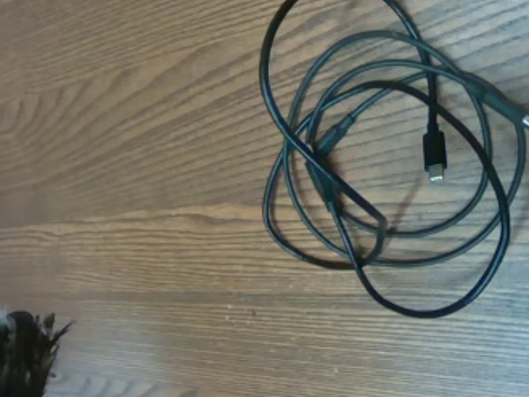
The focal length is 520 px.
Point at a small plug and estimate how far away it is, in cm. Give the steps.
Position in the image: (434, 145)
Opposite edges: (434, 127), (434, 182)
Apparent size = 182 - 127 = 55 px
True size ~ 3.2 cm
Depth = focal length * true size / apparent size = 520 * 3.2 / 55 = 30.3 cm
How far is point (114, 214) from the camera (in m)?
0.464
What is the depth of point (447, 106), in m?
0.312
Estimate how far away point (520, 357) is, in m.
0.320
